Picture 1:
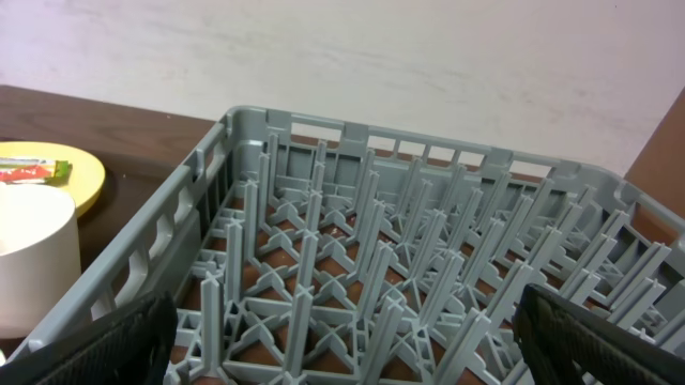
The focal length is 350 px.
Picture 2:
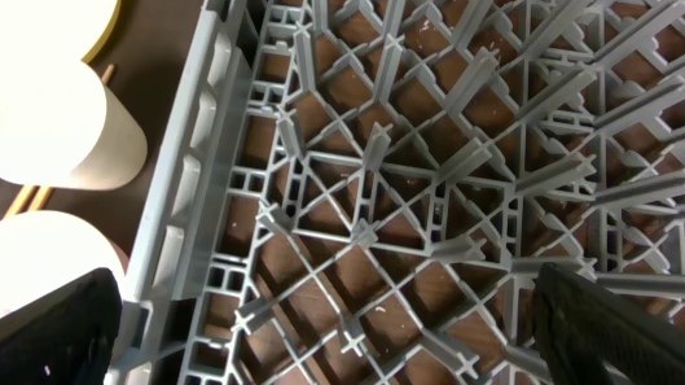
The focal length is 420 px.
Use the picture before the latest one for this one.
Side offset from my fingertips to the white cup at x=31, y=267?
Left by 18.5cm
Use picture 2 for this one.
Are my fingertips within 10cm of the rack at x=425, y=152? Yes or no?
No
